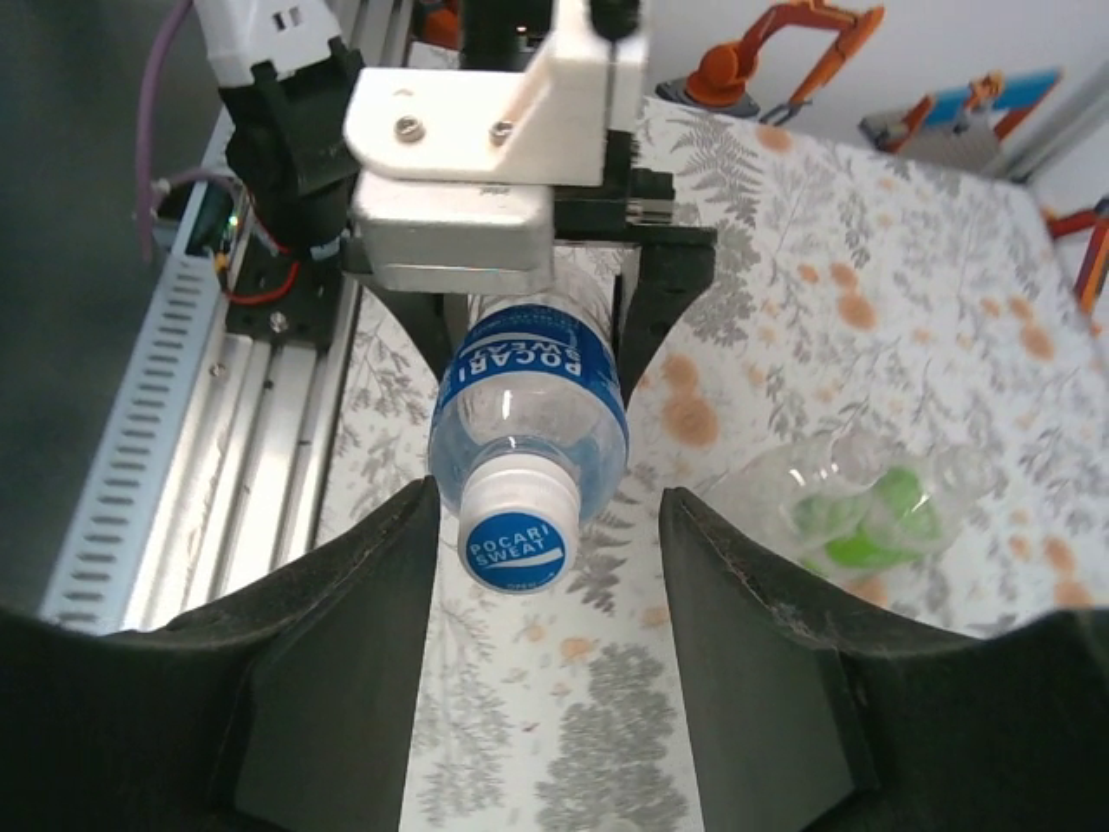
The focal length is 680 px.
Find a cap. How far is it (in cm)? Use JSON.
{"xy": [522, 501], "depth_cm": 15.9}
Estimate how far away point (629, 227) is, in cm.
19.4
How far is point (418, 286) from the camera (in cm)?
15.8
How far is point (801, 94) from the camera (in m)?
0.76
